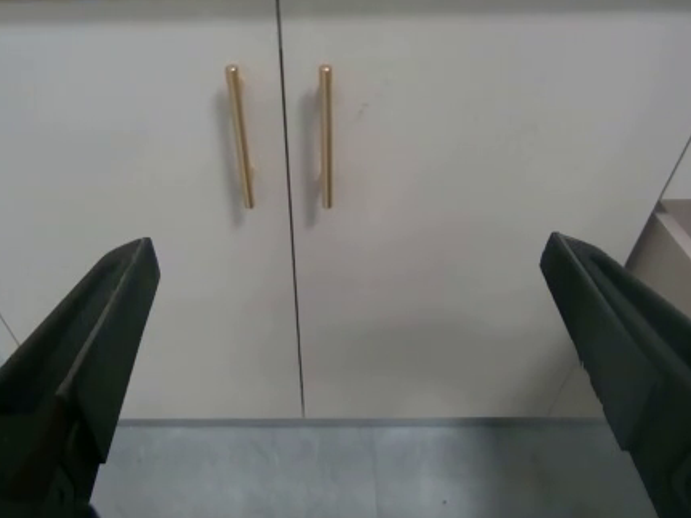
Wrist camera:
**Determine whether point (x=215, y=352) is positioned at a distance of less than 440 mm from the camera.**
no

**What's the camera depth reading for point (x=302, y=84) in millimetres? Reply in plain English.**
It's 481 mm away.

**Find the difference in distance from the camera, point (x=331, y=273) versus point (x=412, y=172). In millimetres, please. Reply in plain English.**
Looks like 92 mm.

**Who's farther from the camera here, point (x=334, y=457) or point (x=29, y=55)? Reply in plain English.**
Point (x=334, y=457) sits farther back.

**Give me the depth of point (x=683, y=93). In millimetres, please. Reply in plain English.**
I'd say 512 mm.

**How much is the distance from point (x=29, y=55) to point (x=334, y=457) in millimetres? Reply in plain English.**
751 mm or so.

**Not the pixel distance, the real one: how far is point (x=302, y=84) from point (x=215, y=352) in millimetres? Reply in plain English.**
Just about 412 mm.

